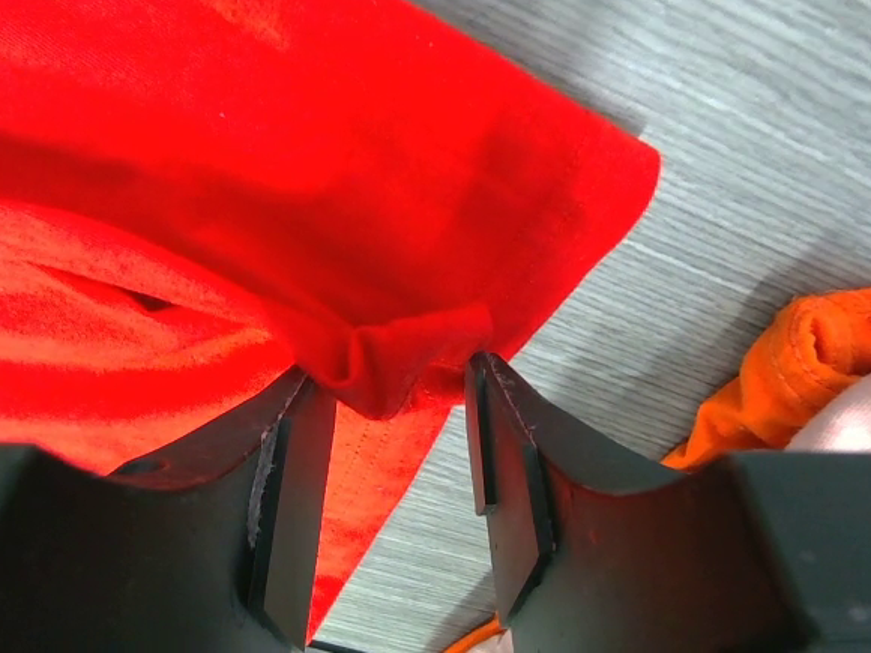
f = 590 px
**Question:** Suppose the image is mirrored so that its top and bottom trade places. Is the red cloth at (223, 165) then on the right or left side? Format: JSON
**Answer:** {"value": "left"}

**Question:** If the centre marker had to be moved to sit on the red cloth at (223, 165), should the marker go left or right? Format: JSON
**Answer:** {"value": "left"}

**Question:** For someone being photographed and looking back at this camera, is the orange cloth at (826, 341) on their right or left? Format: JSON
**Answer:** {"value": "left"}

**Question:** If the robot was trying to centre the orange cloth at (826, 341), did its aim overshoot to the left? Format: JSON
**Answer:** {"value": "yes"}

